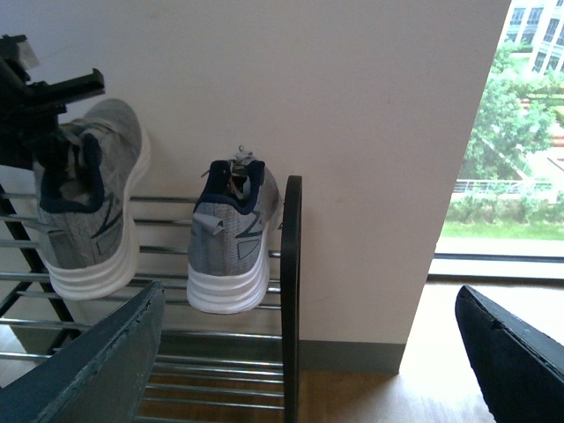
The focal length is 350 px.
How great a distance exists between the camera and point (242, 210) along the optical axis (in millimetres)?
316

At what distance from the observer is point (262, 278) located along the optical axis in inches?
13.92

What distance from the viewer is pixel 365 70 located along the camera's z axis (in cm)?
43.9

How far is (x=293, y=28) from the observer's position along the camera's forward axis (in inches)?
16.32

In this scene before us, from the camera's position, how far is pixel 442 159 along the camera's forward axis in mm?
499

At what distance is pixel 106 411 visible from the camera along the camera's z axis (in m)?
0.073

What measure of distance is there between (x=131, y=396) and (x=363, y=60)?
1.453ft

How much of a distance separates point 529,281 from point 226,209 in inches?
46.91

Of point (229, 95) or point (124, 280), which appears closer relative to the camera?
point (124, 280)

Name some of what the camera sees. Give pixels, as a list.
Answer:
- bright window (520, 132)

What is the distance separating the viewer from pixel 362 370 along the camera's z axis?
2.719ft

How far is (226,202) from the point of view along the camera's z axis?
12.04 inches

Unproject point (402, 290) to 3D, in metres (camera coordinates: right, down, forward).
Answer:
(0.221, 0.138, 0.644)

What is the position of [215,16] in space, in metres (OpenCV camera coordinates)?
(-0.079, -0.236, 0.412)

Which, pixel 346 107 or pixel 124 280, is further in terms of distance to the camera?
pixel 346 107

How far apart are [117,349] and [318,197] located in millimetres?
476

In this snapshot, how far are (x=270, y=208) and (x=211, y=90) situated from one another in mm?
192
